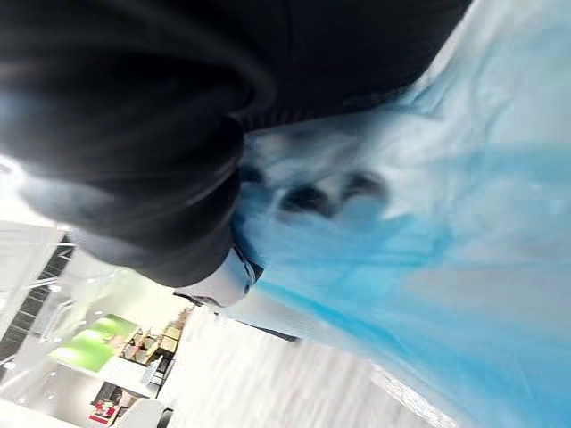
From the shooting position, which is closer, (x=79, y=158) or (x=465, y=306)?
(x=79, y=158)

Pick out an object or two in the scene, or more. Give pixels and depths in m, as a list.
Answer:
- blue bag [419, 268]: 0.094 m

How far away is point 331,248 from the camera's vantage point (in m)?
0.098

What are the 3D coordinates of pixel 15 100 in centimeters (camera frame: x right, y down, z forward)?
(-3.5, -1.6, 3.5)

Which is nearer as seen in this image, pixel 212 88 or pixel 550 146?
pixel 212 88

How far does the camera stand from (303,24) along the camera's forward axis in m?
0.043

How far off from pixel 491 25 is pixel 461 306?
8.6cm

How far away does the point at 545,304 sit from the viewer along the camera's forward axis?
78 mm

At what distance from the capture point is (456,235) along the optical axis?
0.088 metres

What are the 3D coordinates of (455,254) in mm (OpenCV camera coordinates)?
(58, 10, 89)

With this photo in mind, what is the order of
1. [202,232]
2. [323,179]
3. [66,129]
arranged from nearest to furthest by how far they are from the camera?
[66,129] → [202,232] → [323,179]

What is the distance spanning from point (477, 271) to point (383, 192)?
4.0 cm

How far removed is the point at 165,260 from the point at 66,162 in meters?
0.031

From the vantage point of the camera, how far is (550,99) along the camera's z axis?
7.4 cm

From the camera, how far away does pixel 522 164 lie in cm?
7.9

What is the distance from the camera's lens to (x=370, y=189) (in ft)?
0.277

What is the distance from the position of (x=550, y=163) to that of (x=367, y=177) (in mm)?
50

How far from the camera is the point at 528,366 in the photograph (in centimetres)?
8.4
